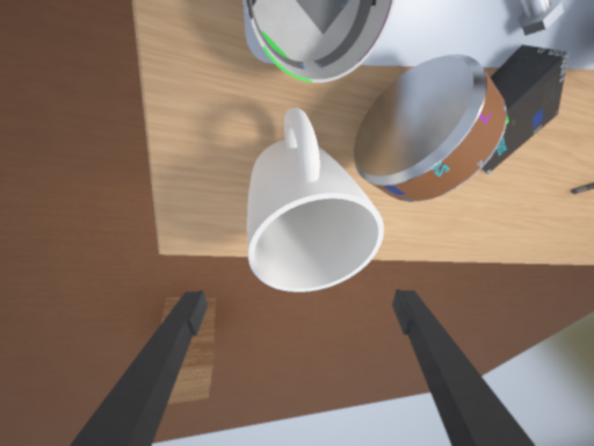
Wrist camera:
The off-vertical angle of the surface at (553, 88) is 70°.
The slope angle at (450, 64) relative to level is 90°.
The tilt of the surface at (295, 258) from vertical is 3°.
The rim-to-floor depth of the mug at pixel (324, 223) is 8.4 cm.
